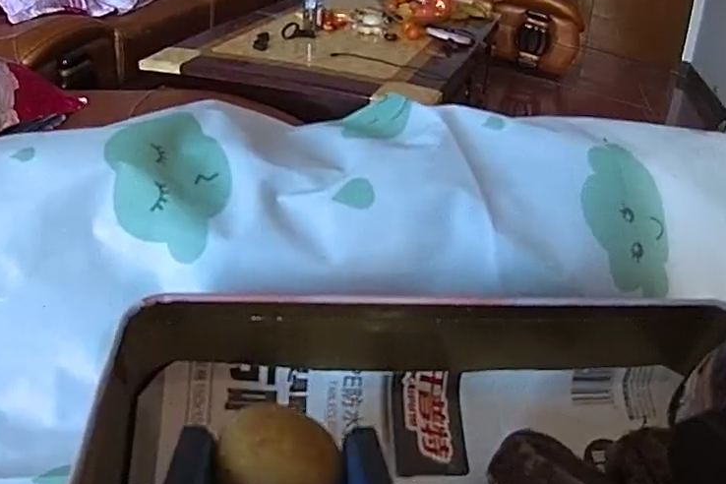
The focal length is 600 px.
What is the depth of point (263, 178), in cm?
20.1
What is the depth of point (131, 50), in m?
2.104
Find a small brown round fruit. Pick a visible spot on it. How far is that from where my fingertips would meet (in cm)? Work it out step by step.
Where the fingertips would meet: at (276, 452), depth ≈ 13.1 cm
Small brown round fruit: at (280, 472), depth ≈ 10.5 cm
Ahead = object depth - fingertip depth = 10.5 - 13.1 = -2.6 cm
Right of the fingertips ≈ 0.1 cm
Down from the fingertips ≈ -0.3 cm
Straight-line distance = √(ahead² + right² + down²) = √((-2.6)² + 0.1² + (-0.3)²) = 2.6 cm
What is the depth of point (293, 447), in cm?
10.9
